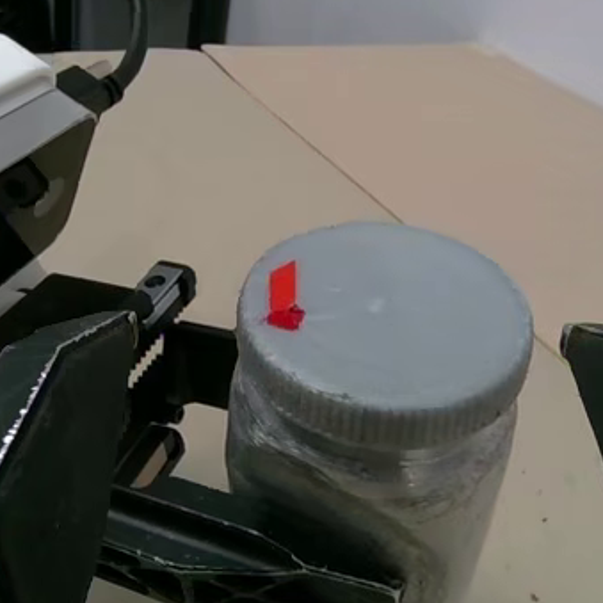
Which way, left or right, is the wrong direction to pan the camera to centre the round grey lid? left
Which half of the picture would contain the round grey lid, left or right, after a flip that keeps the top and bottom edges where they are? left
